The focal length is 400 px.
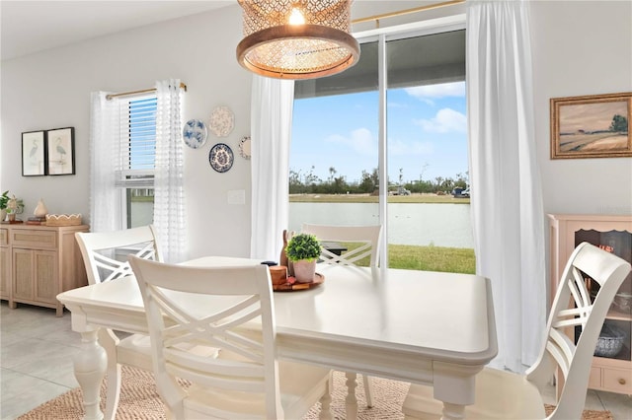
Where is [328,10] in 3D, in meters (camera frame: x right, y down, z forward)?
(0.04, -0.70, 1.39)

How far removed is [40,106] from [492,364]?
5.06 meters

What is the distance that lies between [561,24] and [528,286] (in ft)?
5.43

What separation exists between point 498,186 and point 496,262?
49 centimetres

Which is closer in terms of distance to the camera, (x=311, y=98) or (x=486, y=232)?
(x=486, y=232)

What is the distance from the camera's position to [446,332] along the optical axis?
108 cm

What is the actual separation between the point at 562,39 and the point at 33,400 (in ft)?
12.5

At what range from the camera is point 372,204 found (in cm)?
304

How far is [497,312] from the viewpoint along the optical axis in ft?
8.30

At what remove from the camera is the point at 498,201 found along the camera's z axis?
2.54 meters

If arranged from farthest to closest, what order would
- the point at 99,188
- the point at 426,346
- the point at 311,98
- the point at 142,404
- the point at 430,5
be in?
the point at 99,188 > the point at 311,98 > the point at 430,5 > the point at 142,404 > the point at 426,346

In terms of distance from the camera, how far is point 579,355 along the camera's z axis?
3.35 feet

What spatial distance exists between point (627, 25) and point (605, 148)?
0.74 m

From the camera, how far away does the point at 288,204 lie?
10.6 feet

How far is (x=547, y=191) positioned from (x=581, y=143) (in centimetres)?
34

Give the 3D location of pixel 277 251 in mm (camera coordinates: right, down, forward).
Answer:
(-297, 328, 3094)

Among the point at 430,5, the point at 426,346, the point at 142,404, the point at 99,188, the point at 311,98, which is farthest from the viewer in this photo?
the point at 99,188

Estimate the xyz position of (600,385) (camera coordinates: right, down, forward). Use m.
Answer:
(1.55, 0.96, 2.16)

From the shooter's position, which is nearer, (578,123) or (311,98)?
(578,123)

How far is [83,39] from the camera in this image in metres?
4.08

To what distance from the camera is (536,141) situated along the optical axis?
2.52 m

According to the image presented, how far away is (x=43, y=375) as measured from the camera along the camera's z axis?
2525mm

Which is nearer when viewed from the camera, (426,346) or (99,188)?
(426,346)
